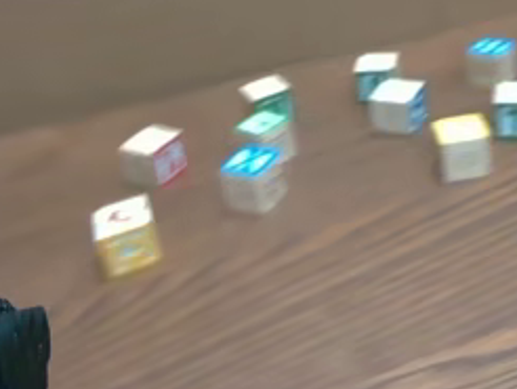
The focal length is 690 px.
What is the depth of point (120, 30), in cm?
58.4
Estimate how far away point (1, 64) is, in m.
0.562
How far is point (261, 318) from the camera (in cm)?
35.8
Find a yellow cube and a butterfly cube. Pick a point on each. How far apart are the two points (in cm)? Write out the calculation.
Yellow cube: at (125, 221), depth ≈ 39.9 cm
Butterfly cube: at (400, 106), depth ≈ 50.0 cm
Offset in the image plane ≈ 18.0 cm
Depth offset = 50.0 - 39.9 = 10.1 cm
Distance = √(offset in the image plane² + depth offset²) = √(18.0² + 10.1²) = 20.6 cm
